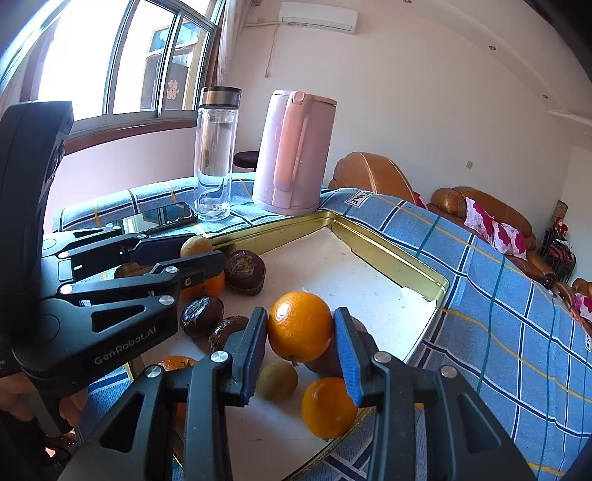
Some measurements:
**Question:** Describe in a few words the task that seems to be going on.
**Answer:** gripping an orange fruit over a tray

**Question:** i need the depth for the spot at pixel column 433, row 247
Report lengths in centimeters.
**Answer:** approximately 33.0 centimeters

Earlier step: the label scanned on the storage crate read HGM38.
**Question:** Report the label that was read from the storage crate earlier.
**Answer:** HGM38

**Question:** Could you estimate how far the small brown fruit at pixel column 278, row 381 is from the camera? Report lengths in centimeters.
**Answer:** approximately 12.7 centimeters

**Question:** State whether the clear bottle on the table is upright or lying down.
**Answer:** upright

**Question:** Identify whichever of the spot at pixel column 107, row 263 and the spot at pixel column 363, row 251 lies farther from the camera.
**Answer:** the spot at pixel column 363, row 251

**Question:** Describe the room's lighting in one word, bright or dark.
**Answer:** bright

